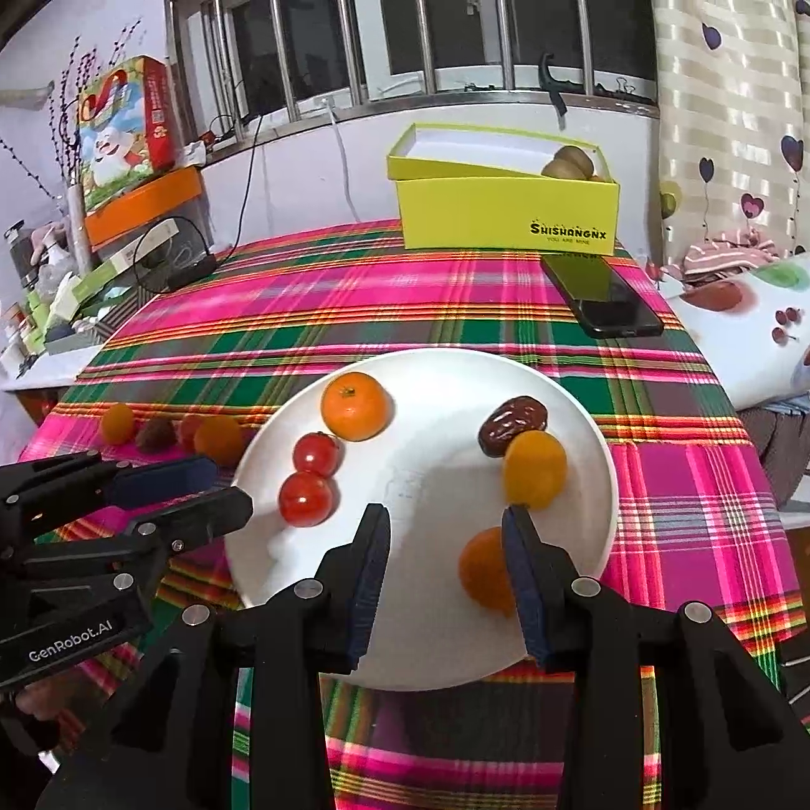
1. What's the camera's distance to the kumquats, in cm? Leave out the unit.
16.9
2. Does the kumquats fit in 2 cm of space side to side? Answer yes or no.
No.
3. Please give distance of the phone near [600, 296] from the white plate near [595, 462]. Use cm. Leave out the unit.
20.8
